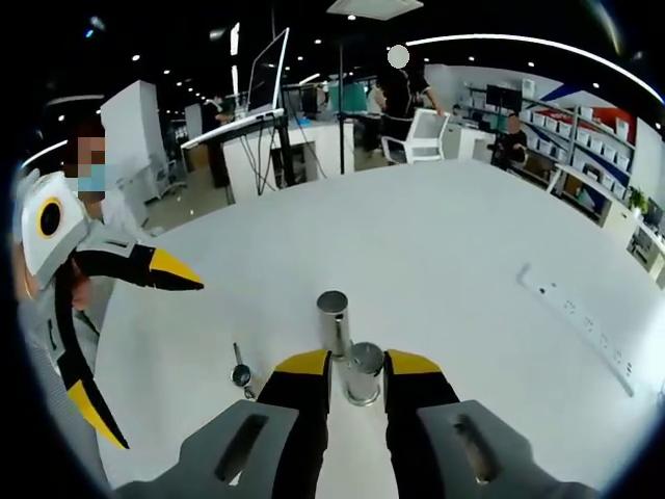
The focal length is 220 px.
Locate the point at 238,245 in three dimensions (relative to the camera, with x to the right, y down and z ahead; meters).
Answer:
(-0.159, -0.012, 0.299)

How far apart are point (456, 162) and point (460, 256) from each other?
1.869 feet

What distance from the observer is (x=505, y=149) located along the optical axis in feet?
8.252

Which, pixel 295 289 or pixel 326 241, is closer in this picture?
pixel 295 289

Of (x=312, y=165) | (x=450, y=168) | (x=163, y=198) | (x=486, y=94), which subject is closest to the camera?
(x=450, y=168)

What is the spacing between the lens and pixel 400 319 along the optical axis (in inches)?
7.63

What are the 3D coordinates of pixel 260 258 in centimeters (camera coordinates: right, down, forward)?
(-11.1, 0.6, 27.3)

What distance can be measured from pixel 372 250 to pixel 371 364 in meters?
0.189

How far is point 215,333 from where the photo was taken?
0.181 meters

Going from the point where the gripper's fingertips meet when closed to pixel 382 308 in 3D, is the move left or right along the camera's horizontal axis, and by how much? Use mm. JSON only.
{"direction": "right", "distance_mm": 32}

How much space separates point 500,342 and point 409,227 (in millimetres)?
210

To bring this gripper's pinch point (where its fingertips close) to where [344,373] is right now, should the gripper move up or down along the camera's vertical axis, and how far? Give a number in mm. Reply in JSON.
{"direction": "down", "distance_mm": 32}

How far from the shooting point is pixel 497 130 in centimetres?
239.9

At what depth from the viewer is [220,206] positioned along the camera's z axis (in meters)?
2.168

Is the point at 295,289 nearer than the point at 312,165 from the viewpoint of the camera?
Yes

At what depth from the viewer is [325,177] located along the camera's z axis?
1.987m

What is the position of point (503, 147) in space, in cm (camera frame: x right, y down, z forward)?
(250.3, -169.3, 252.6)

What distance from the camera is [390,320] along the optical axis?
19.4 cm

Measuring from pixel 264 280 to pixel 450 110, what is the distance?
568.5 cm

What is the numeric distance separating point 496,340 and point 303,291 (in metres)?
0.202

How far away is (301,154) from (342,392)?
7.493 feet

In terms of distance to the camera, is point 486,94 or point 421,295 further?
point 486,94

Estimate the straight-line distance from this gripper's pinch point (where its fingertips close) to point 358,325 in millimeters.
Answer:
67

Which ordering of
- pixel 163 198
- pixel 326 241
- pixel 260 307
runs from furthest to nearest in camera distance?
pixel 163 198
pixel 326 241
pixel 260 307

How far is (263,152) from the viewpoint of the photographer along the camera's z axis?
1.595 m

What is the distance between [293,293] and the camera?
0.225m

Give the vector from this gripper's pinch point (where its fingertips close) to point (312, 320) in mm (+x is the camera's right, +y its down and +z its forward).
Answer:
(-35, 1, 72)
